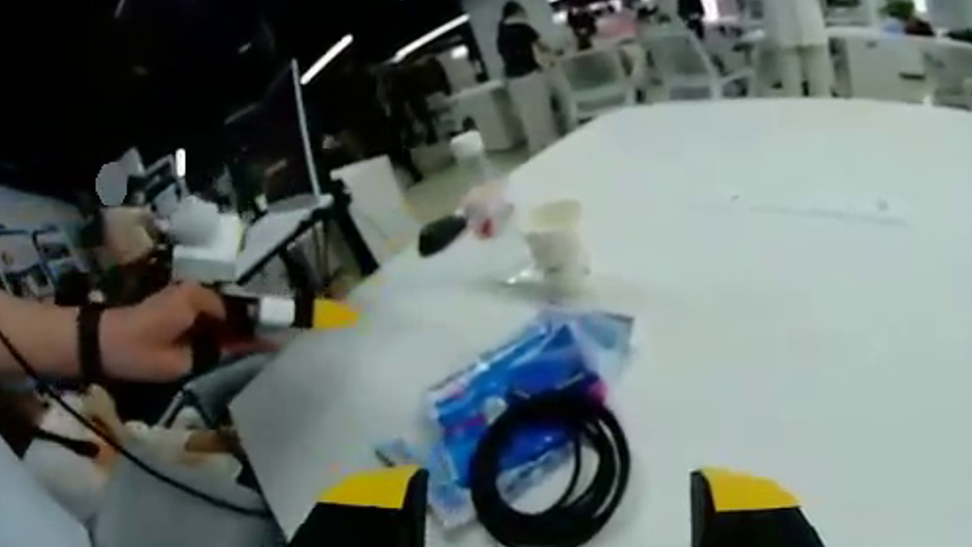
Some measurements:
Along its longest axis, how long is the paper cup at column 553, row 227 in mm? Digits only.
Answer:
96
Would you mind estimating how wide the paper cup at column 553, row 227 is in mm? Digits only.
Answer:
53
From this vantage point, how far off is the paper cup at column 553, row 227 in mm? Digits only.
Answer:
403
